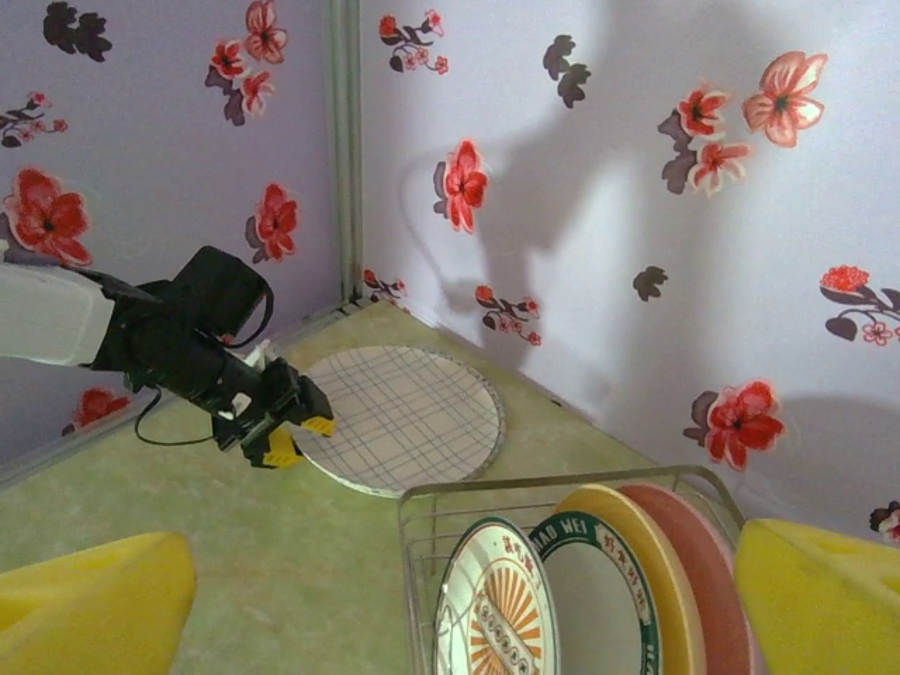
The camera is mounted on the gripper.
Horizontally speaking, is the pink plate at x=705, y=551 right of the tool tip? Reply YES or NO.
YES
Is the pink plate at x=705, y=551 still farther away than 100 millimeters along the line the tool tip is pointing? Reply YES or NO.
YES
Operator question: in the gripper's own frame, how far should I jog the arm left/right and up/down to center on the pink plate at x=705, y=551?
158 millimeters to the right, 196 millimeters down
